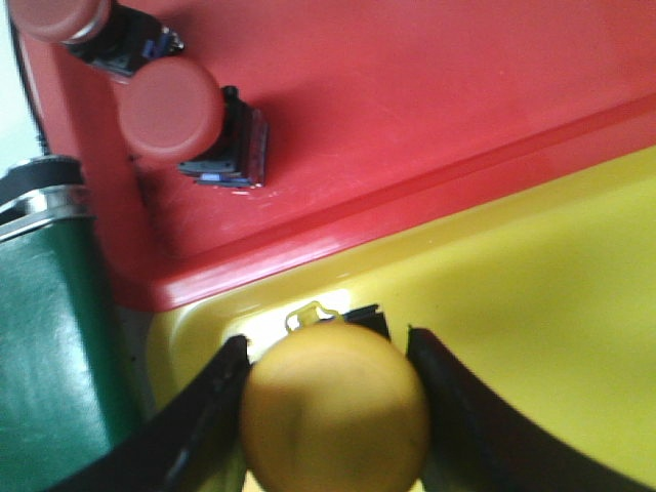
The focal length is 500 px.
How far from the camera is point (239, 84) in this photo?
0.255 m

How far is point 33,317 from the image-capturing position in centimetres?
19.0

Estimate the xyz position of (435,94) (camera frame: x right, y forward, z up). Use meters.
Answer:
(0.053, 0.242, 0.066)

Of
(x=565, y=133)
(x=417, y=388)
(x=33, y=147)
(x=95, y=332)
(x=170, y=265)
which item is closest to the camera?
(x=417, y=388)

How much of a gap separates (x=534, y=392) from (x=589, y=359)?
0.093 feet

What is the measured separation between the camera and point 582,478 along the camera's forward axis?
0.062m

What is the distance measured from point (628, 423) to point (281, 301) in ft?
0.533

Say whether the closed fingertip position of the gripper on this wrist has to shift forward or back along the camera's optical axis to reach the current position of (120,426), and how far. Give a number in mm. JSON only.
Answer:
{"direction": "forward", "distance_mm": 71}

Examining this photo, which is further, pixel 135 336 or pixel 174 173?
pixel 174 173

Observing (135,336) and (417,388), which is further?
(135,336)

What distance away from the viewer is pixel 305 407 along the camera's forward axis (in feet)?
0.297

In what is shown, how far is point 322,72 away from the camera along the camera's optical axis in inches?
9.84

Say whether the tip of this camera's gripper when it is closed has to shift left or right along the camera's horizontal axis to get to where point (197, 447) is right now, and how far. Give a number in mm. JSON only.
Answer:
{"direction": "left", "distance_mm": 21}

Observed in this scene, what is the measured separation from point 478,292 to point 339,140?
0.097 metres

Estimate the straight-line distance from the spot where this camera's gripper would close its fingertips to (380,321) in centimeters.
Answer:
2.5

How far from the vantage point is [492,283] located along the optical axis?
0.234 metres

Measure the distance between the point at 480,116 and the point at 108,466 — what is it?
0.708 ft

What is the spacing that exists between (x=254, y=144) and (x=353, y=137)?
0.158 ft

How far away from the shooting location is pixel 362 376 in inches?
3.61

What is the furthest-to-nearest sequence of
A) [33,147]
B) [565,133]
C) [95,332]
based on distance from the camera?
[33,147], [565,133], [95,332]

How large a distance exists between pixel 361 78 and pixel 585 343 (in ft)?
0.526

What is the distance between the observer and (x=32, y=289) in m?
0.190

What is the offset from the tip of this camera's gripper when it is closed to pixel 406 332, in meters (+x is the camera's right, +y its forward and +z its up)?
(0.035, 0.121, -0.014)

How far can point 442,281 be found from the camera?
23.7 centimetres

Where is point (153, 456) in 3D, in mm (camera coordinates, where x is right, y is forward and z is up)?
(-24, 71, -31)

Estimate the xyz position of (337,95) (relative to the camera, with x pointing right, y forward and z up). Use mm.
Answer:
(6, 248, 68)

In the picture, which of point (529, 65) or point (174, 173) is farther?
point (174, 173)
